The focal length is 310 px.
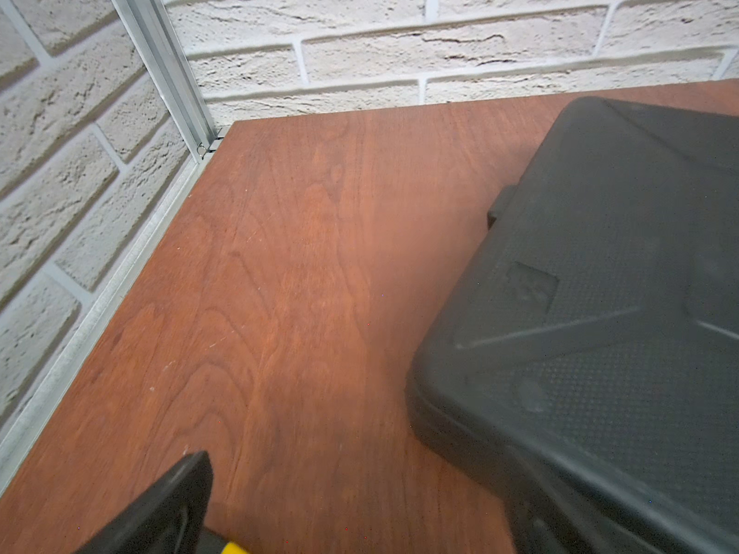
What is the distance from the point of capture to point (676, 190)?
15.3 cm

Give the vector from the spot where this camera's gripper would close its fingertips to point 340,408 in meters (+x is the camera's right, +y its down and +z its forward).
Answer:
(-0.013, 0.015, 0.075)

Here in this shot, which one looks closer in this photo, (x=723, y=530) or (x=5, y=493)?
(x=723, y=530)

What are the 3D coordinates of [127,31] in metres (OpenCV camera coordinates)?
(-0.258, -0.245, 0.326)

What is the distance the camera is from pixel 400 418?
16.3 cm

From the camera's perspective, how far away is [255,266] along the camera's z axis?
0.805ft

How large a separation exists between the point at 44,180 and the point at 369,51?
0.336 m

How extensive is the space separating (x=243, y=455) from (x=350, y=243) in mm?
153

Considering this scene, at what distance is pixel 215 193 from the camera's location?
31.3 centimetres

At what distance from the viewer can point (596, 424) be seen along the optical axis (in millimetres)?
94

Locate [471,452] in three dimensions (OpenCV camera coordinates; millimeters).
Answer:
(35, 58, 109)

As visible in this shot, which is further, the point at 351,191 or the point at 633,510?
the point at 351,191

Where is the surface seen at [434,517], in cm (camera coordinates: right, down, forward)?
(2.8, 9.9, 13.5)

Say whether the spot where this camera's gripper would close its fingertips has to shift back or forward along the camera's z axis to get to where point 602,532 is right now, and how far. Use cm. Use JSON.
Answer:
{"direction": "back", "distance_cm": 3.1}

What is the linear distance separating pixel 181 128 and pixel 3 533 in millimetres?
401

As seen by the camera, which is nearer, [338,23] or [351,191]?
[351,191]

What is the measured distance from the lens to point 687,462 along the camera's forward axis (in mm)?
87

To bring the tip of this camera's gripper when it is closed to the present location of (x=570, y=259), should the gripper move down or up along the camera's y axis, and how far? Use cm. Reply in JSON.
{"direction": "up", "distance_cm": 5.9}

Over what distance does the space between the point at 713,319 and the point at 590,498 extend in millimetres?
77

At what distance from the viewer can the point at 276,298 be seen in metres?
0.223

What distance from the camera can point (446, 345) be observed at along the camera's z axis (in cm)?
11.6

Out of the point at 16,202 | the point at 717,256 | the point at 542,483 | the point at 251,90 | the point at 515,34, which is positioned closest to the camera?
the point at 542,483

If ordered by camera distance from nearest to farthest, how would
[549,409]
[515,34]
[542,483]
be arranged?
[542,483] < [549,409] < [515,34]

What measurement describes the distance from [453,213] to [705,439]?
0.192 metres

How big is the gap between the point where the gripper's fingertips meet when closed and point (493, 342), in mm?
60

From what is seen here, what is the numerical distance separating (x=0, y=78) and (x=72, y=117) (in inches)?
2.00

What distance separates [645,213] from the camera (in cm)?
14.6
